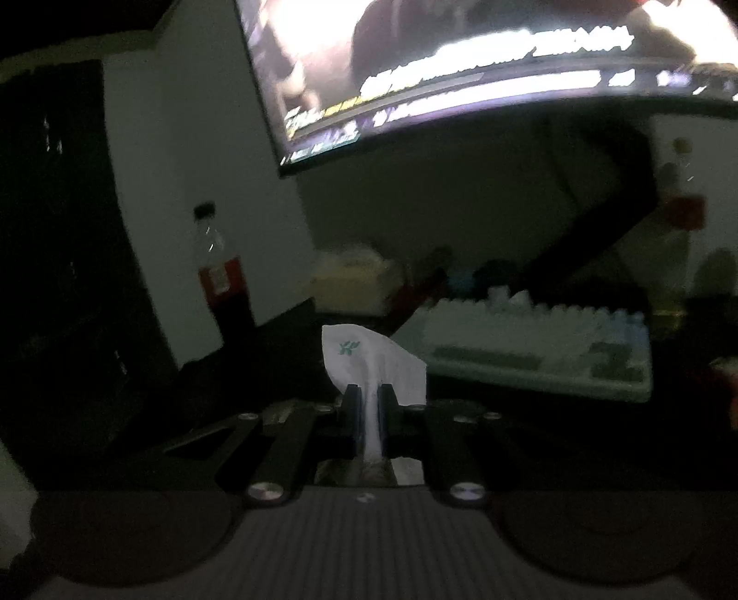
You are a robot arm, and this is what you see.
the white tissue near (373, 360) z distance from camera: 16.4 cm
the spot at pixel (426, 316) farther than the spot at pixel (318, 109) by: 8.7 cm
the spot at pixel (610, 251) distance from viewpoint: 43.3 cm
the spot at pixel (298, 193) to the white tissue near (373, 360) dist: 72.7 cm
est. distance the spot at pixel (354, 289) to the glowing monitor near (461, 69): 37.7 cm
